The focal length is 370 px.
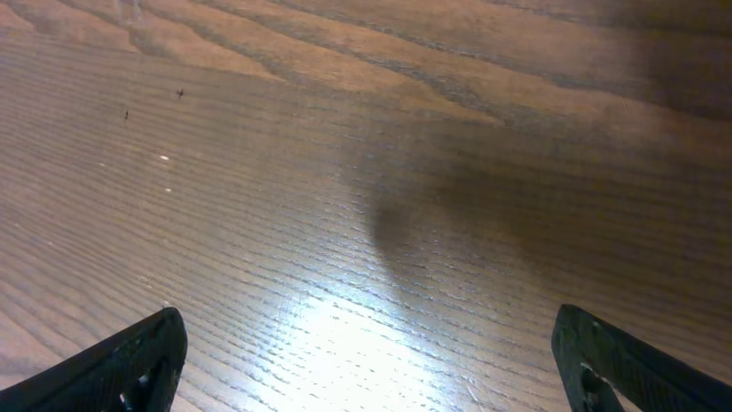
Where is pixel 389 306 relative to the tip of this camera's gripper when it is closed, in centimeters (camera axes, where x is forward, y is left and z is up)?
(6.4, -1.2, -0.9)

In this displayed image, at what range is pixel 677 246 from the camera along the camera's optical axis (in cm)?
13.1

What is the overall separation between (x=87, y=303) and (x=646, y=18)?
0.979 ft

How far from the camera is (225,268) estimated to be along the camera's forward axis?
18.3 centimetres

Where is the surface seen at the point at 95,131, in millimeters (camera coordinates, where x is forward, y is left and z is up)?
(214, 156, 43)

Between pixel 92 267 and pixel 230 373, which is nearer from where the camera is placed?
pixel 230 373

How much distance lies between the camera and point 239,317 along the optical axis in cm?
17.8

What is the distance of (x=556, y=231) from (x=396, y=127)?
0.254 feet

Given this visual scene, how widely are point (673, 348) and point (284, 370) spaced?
0.502 ft

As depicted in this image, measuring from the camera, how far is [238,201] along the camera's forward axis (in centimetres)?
18.4

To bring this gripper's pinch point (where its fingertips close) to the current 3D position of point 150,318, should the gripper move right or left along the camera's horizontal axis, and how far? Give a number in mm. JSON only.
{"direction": "left", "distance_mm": 49}

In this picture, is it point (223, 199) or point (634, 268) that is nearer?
point (634, 268)

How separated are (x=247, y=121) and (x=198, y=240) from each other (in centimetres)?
6.5

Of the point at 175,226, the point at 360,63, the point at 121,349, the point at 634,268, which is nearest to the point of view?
the point at 121,349

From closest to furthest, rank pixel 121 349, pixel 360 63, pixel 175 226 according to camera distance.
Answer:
1. pixel 121 349
2. pixel 360 63
3. pixel 175 226

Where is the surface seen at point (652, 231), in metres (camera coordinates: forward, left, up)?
(0.134, -0.105, -0.010)

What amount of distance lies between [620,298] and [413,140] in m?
0.099

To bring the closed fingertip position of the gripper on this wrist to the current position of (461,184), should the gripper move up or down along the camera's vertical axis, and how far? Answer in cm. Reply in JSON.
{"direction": "up", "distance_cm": 4.3}

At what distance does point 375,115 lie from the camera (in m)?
0.167

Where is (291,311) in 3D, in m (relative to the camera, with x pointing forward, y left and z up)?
(0.171, 0.033, -0.050)

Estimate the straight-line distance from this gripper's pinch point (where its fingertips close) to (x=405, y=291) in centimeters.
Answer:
6.5

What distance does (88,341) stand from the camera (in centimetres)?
20.4

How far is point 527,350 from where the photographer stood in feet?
0.466

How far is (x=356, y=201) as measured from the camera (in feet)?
0.546

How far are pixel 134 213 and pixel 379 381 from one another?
156 mm

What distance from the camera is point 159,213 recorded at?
19.7cm
